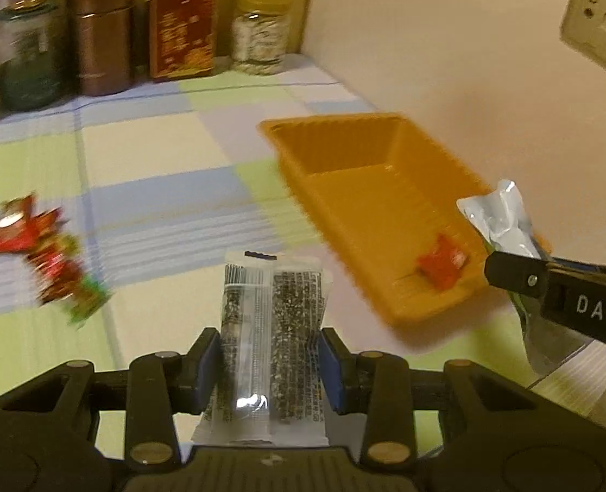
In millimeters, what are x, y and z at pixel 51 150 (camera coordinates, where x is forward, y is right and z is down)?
(434, -317, -122)

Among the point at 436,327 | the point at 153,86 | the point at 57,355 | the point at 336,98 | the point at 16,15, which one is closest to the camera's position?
the point at 57,355

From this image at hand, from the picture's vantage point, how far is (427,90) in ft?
1.784

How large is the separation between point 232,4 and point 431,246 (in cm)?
56.4

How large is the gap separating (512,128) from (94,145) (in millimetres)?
524

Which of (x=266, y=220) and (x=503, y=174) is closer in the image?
(x=266, y=220)

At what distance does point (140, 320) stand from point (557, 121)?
1.551ft

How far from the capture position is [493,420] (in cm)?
6.8

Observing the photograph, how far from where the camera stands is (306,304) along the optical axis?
0.514 feet

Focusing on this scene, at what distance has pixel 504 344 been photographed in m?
0.343

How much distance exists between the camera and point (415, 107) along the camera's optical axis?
572 mm

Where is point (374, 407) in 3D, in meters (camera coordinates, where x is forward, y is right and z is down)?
(0.079, 0.015, 0.033)

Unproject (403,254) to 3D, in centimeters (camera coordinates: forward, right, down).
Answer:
(40.7, 10.2, 0.9)

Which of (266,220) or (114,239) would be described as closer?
(114,239)

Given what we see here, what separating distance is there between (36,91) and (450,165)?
58.0cm

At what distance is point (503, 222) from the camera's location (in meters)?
0.203

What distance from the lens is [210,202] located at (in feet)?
1.360

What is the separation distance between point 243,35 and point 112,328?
21.45 inches

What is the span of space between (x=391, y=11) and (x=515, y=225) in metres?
0.501

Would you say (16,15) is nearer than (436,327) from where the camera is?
No

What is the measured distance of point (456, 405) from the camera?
0.257ft

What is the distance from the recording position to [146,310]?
307mm

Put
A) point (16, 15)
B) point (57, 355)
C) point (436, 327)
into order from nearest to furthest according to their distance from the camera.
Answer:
point (57, 355), point (436, 327), point (16, 15)
